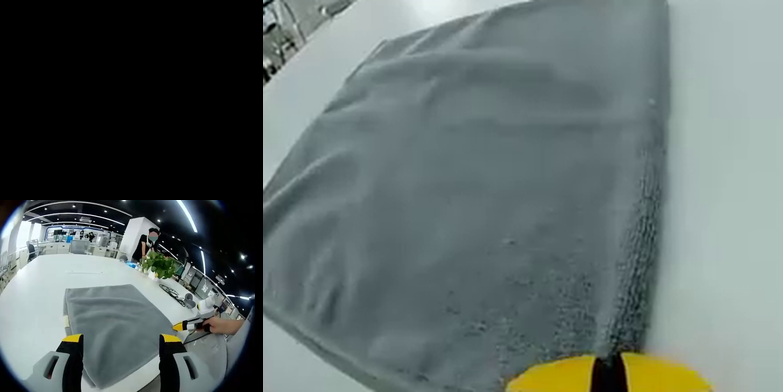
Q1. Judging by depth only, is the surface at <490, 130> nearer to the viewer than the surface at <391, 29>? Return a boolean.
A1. true

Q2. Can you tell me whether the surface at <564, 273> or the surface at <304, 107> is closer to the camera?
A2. the surface at <564, 273>

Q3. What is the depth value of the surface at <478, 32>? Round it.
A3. approx. 33 centimeters

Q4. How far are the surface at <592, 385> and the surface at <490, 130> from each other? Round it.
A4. approx. 18 centimeters

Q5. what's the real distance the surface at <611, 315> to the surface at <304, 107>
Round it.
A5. approx. 48 centimeters

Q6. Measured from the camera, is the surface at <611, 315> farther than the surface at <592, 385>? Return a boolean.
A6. true

